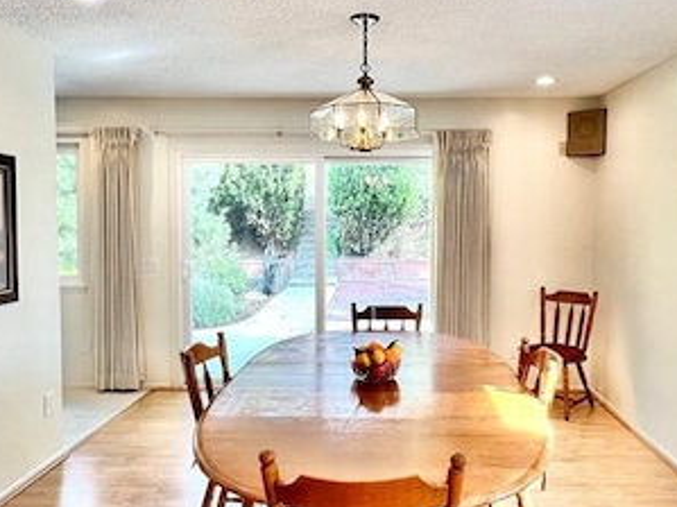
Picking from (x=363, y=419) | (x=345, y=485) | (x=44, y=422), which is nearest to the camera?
(x=345, y=485)

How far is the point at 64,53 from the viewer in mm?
3953

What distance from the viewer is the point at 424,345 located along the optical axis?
11.3 ft

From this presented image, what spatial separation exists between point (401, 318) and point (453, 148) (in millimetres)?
1611

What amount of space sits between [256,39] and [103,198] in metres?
2.38

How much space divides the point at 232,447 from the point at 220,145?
3.85 meters

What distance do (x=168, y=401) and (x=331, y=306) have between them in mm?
1495

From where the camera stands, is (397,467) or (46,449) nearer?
(397,467)

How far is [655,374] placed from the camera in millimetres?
3955

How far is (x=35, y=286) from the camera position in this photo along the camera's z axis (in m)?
3.65

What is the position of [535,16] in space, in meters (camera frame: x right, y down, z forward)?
(0.98, -1.17, 3.11)

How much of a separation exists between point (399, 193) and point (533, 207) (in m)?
1.11

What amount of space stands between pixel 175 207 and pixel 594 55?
344cm

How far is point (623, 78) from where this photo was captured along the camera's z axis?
4.37 meters

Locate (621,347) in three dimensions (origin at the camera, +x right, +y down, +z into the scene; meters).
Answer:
(2.10, 0.69, 4.57)

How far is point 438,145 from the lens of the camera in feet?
16.9

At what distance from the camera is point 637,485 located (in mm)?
3367

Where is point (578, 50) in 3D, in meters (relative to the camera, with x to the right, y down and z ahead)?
(1.43, -1.20, 3.71)

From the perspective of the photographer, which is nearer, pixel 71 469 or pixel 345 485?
pixel 345 485

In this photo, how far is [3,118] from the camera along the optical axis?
11.0ft

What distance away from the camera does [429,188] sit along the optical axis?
5317mm

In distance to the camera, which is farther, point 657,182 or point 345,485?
point 657,182

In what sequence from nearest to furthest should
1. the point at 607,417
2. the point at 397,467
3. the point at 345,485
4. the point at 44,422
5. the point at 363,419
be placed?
the point at 345,485
the point at 397,467
the point at 363,419
the point at 44,422
the point at 607,417
